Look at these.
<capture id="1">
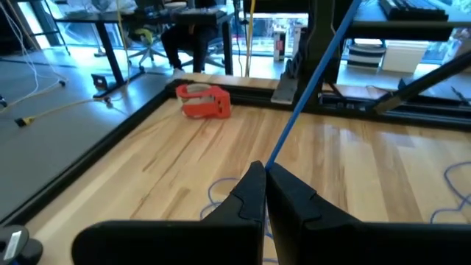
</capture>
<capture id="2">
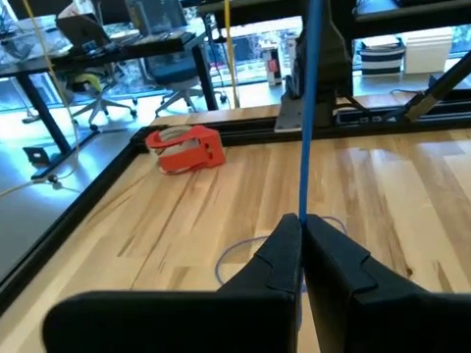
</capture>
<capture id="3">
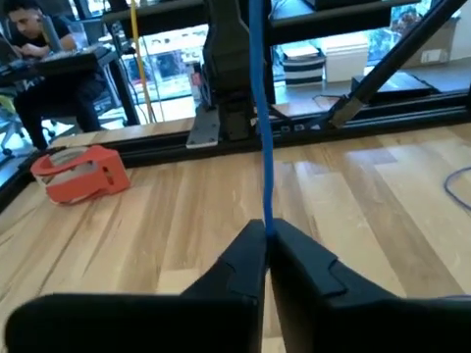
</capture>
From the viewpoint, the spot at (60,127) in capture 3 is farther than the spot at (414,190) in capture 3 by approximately 218 centimeters.
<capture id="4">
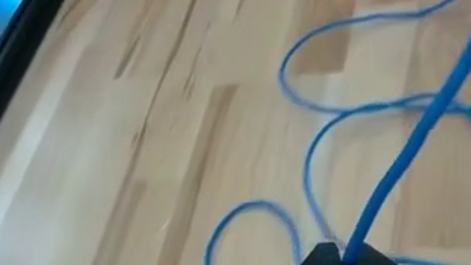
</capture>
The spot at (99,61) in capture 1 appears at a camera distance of 308 centimeters.
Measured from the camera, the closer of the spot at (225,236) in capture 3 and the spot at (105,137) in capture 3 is the spot at (225,236) in capture 3.
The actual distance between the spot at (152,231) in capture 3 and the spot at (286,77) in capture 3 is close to 282 centimeters.
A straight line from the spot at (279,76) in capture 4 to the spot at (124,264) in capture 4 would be 14 centimeters long.
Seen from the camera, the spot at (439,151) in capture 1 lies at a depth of 38 centimeters.
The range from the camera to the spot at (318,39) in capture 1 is 45 centimeters.
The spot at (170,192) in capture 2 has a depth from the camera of 51 centimeters.
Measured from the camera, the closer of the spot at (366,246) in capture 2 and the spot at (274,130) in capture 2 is the spot at (366,246) in capture 2.
